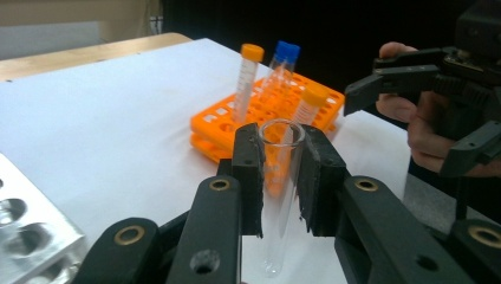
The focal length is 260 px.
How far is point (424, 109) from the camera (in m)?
0.230
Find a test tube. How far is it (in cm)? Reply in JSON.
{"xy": [251, 51], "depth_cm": 24.8}
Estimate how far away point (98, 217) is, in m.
0.220
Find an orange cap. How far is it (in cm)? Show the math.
Location: (313, 96)
Edges: (305, 89), (325, 99)
Size in pixels = sqrt((325 - 305)^2 + (99 - 89)^2) = 22 px
True size: about 1.8 cm
Depth = focal length * true size / size in pixels = 260 * 1.8 / 22 = 21.3 cm
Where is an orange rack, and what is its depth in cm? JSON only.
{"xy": [213, 126], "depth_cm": 27.5}
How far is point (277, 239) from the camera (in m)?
0.103
